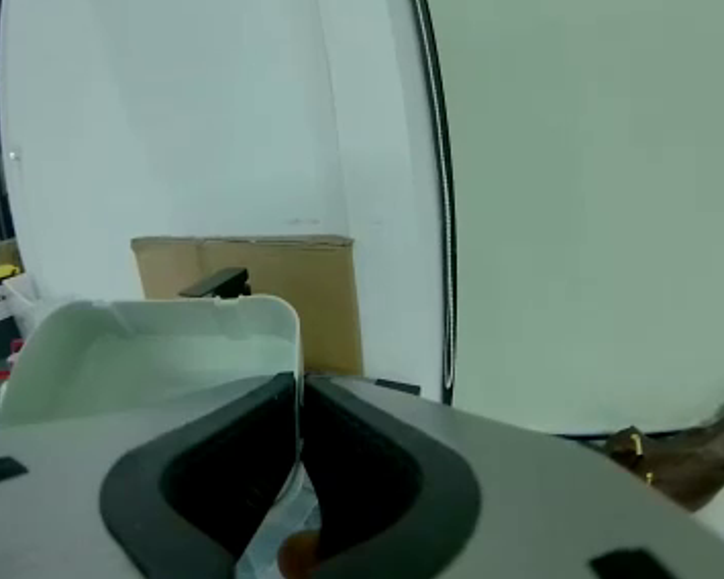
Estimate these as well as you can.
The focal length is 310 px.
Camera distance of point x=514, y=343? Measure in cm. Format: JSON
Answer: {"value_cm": 60.4}
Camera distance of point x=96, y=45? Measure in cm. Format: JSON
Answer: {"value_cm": 48.1}
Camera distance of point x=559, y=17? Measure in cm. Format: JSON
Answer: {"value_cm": 36.1}
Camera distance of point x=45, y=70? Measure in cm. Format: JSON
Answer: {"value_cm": 62.2}
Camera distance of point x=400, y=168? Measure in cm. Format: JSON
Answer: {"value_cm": 36.4}
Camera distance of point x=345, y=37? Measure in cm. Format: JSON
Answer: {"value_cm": 31.3}
